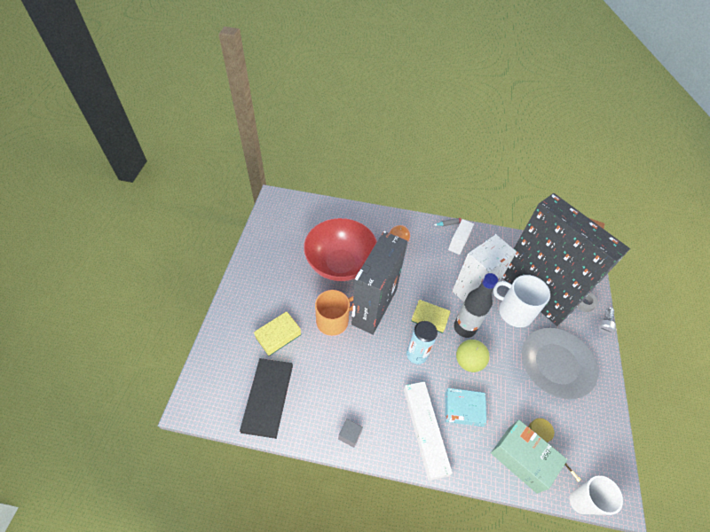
what is distance of the box at pixel <465, 407> to the camera
Round it. 101 centimetres
Report the depth value at the cylinder at pixel <542, 429>. Round it. 100 centimetres
what is distance of pixel <565, 247> to the camera
Round it. 101 centimetres
How far into the scene is the plate at pixel <559, 363>, counting from the camera? Round it. 111 centimetres
quick q: pixel <507, 229> farther from cam than pixel <548, 409>? yes
How far off is pixel <440, 325> from whoever took this picture? Round it. 113 centimetres
Which of the two, pixel <688, 448> or pixel <416, 361>, is further from the camera? pixel <688, 448>
